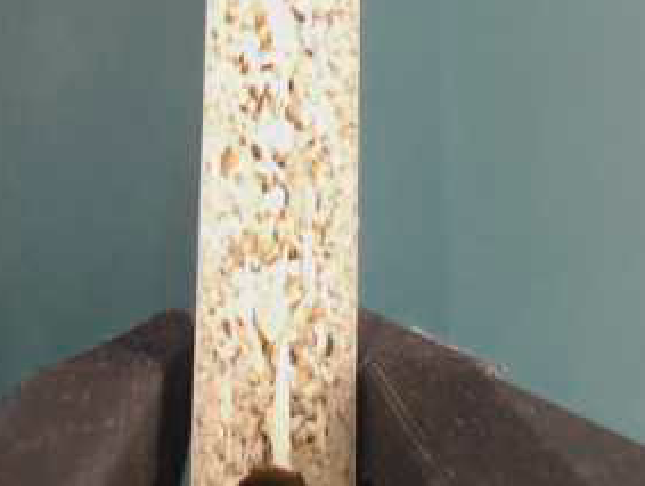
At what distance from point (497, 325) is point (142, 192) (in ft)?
0.156

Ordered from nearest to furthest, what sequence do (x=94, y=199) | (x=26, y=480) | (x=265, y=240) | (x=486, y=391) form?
1. (x=26, y=480)
2. (x=486, y=391)
3. (x=265, y=240)
4. (x=94, y=199)

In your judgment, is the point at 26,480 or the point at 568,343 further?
the point at 568,343

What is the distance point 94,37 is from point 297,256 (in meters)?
0.054

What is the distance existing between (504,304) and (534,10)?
0.132 ft

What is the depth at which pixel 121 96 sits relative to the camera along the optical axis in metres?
0.185

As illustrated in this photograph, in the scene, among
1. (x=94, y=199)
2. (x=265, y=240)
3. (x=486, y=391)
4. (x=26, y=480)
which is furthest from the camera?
(x=94, y=199)

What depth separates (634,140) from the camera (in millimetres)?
192

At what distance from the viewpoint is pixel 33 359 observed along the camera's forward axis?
17.6 cm

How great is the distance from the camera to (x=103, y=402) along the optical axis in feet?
0.368

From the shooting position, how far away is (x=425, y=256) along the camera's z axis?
18.5cm

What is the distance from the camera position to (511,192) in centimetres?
18.8

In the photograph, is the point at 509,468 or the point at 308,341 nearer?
the point at 509,468

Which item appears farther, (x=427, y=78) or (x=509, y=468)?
(x=427, y=78)

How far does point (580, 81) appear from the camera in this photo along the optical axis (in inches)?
7.60

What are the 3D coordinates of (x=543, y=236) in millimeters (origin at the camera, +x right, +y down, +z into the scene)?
(28, -1, 187)

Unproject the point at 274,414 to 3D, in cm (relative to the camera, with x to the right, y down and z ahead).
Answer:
(-0.5, 1.7, 14.4)

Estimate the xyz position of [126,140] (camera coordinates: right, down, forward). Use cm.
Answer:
(-2.5, -1.3, 18.4)

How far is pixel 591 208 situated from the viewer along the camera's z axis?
18.9 centimetres

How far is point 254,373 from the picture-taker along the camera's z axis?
0.142 m

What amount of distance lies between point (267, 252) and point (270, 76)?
0.019m

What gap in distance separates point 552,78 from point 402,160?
0.076ft
